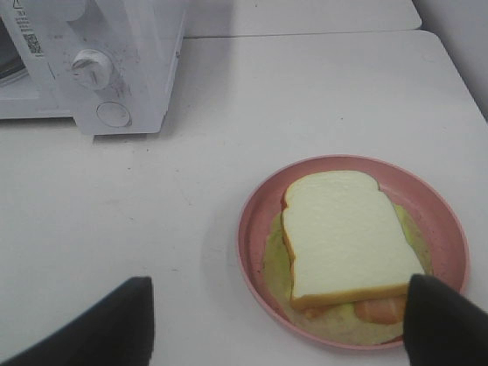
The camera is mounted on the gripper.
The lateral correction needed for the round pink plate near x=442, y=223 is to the right.
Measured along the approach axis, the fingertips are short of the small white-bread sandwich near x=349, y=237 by 233 millimetres.
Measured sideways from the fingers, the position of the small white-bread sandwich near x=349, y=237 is 65 millimetres right.
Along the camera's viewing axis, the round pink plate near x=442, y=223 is 426 millimetres out.
